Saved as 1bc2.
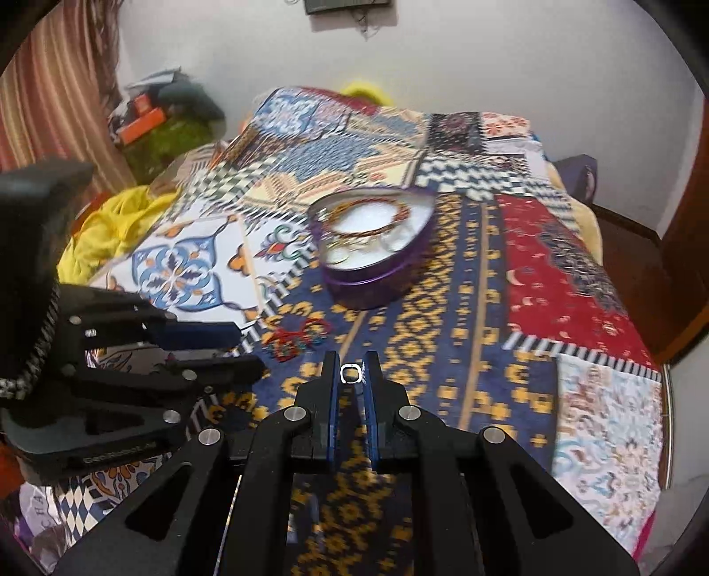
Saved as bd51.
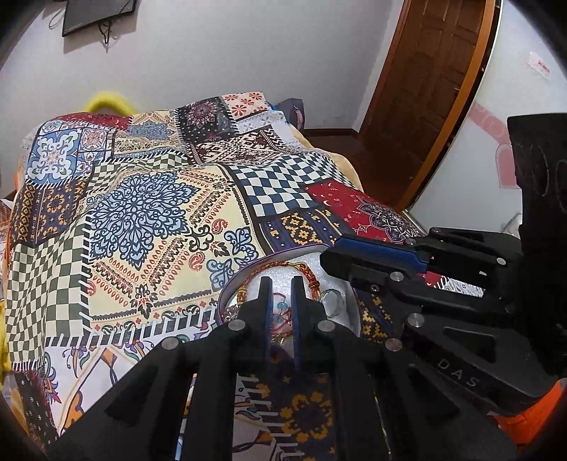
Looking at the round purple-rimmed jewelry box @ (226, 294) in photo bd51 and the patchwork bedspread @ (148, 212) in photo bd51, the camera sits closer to the round purple-rimmed jewelry box.
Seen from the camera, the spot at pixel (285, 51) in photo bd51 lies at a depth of one hundred six centimetres.
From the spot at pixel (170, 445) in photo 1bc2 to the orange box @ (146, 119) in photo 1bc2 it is one hundred sixty-eight centimetres.
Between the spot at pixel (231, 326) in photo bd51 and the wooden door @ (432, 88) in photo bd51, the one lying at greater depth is the wooden door @ (432, 88) in photo bd51.
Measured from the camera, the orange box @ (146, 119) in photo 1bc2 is ninety-seven centimetres away.
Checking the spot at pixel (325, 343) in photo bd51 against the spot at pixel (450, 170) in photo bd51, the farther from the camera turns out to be the spot at pixel (450, 170) in photo bd51.
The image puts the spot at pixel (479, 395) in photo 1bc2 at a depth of twelve centimetres.
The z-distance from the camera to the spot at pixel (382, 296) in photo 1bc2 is seventeen centimetres.
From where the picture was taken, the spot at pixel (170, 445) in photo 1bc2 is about eight centimetres away.
